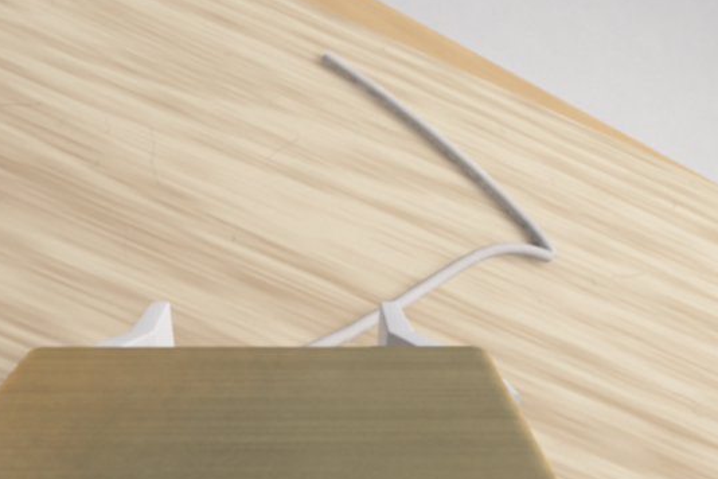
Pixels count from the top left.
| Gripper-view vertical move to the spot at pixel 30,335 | down |
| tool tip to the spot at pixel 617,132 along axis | 0.17 m |
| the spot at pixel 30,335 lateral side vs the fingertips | left |
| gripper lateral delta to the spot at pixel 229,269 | left by 0.02 m |
